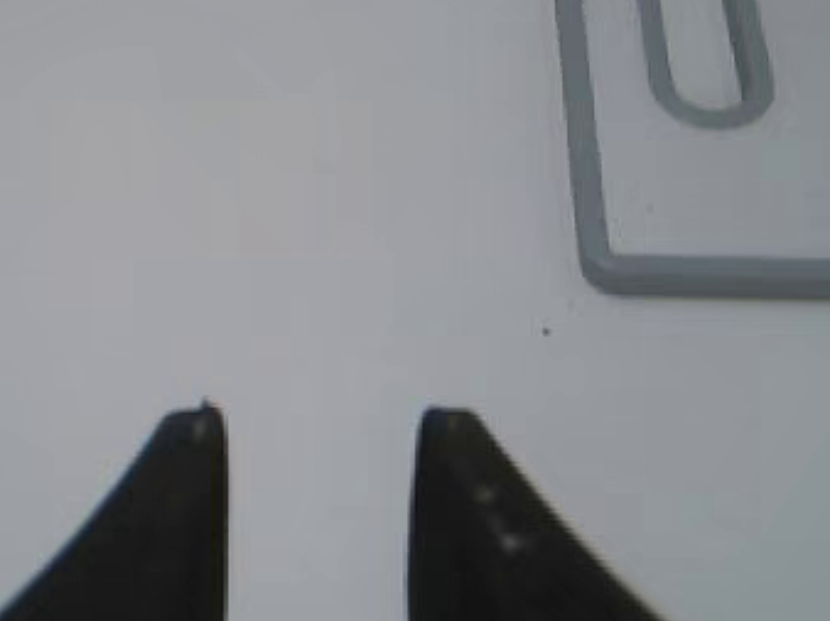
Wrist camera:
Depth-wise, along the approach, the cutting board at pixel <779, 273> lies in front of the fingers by 23.7 cm.
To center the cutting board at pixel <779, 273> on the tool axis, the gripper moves 14.4 cm to the right and 8.4 cm down.
